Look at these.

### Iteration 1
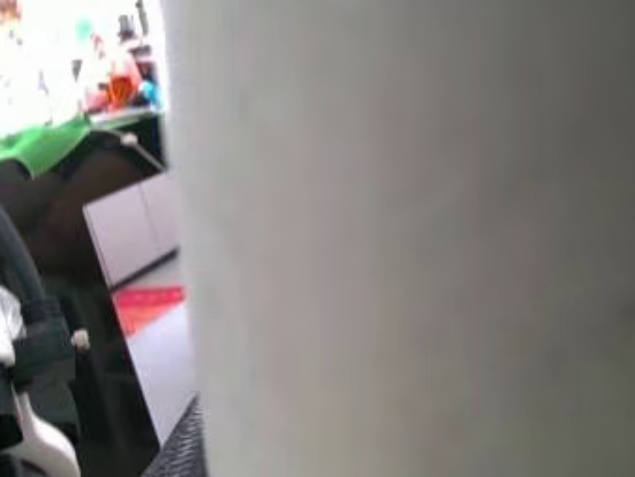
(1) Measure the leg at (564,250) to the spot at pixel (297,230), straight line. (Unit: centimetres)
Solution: 1.7 cm.
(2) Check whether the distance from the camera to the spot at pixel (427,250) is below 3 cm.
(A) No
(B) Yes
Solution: (A)

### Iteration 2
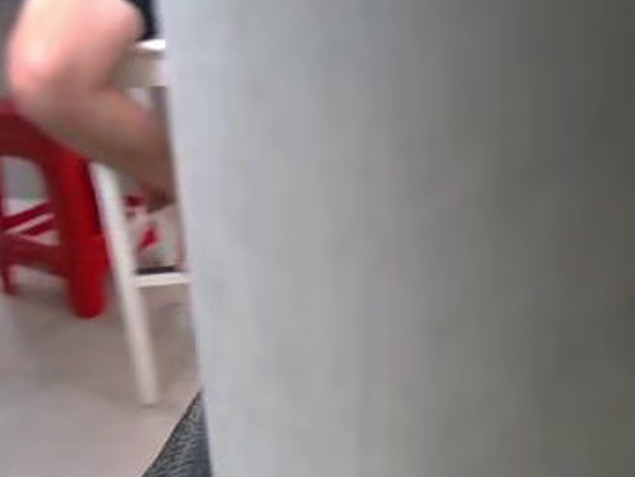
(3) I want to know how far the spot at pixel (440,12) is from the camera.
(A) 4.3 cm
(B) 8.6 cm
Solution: (A)
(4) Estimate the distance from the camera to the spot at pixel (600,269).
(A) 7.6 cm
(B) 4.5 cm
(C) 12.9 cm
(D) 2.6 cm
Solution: (B)
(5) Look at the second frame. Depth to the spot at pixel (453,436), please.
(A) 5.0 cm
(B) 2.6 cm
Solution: (A)
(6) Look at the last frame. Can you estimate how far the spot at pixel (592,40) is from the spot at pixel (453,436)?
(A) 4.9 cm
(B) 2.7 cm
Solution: (B)
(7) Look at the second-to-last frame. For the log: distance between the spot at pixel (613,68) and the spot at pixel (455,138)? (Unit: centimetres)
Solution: 0.9 cm.
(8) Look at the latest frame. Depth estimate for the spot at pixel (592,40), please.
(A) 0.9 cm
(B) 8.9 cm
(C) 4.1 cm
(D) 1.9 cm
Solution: (C)
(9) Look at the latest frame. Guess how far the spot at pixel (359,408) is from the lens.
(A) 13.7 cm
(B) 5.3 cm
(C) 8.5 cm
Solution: (B)
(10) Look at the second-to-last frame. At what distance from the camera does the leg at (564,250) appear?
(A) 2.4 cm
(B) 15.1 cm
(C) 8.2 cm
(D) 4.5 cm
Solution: (D)
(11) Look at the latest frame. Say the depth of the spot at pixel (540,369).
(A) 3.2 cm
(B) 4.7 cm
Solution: (B)
